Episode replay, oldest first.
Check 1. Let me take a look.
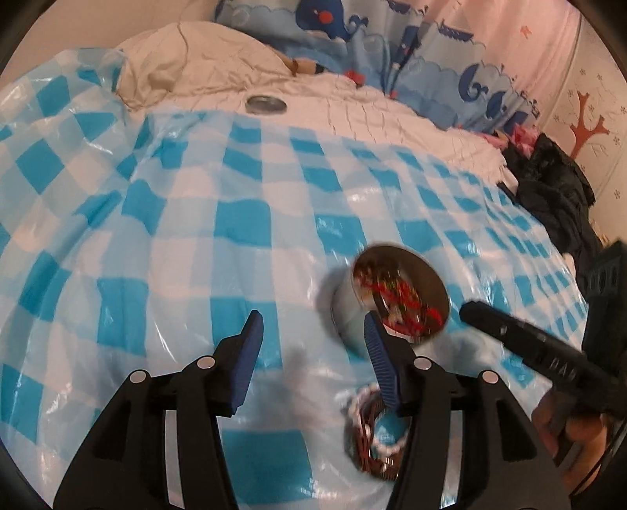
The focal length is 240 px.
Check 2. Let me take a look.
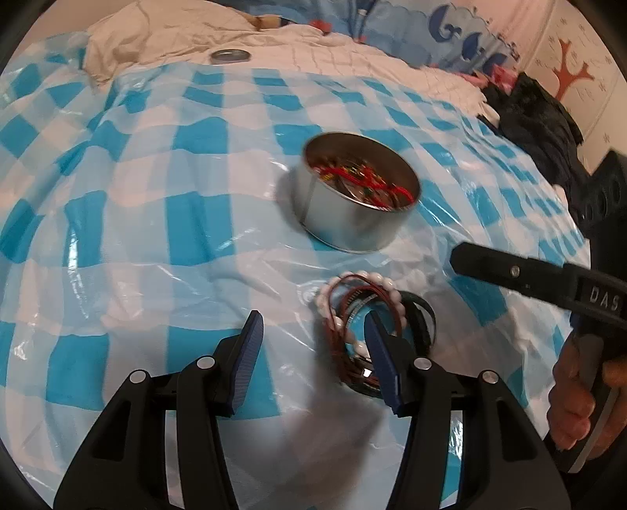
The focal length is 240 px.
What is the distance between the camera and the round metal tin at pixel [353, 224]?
The camera is 0.160 m from the round metal tin at pixel [353, 224].
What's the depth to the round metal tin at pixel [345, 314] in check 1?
Somewhere near 0.182 m.
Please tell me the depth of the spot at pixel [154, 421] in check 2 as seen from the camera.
Approximately 0.052 m.
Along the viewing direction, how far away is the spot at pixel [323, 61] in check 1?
Its depth is about 0.717 m.
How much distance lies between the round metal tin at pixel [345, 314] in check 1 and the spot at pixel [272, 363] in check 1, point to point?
Best guess: 0.067 m.
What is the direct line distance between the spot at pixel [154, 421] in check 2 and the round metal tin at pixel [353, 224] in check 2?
The distance is about 0.153 m.
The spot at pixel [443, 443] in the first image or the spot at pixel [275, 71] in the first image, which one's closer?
That's the spot at pixel [443, 443] in the first image.
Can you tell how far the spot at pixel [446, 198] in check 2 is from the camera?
Somewhere near 0.228 m.
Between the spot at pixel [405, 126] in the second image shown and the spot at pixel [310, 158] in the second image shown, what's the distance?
Just about 0.264 m.
